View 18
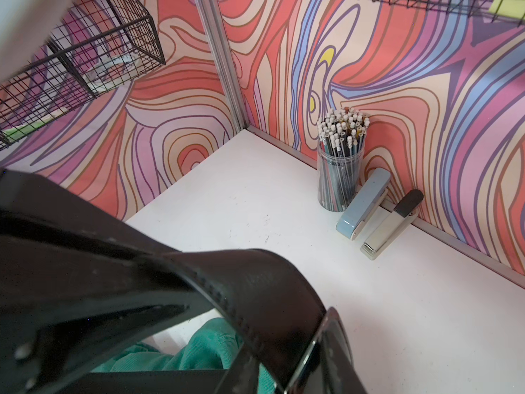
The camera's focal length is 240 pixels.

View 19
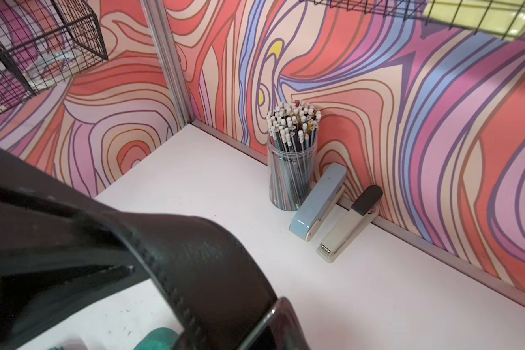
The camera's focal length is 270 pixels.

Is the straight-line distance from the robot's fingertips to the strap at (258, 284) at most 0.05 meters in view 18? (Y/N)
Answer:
Y.
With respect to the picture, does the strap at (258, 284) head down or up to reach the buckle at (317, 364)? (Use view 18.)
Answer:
Down.
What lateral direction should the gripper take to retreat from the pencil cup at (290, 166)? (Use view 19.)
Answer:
Left.
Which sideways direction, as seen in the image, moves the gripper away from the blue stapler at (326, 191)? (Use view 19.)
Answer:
Left.
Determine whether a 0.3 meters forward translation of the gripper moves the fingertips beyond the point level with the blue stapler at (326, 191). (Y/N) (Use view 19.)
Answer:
N.
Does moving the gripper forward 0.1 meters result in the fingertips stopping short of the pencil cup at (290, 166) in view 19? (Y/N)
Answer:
Y.
